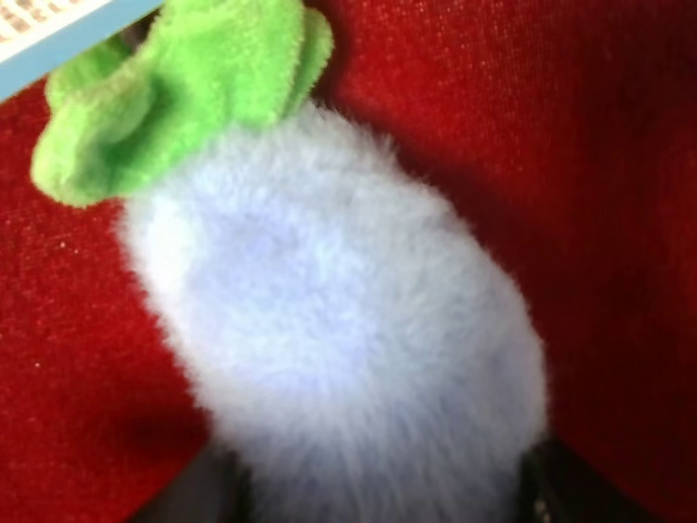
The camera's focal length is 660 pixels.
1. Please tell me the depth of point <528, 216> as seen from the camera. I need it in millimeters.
About 140 millimetres
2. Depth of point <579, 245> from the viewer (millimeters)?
About 143 millimetres
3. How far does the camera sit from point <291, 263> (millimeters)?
About 98 millimetres
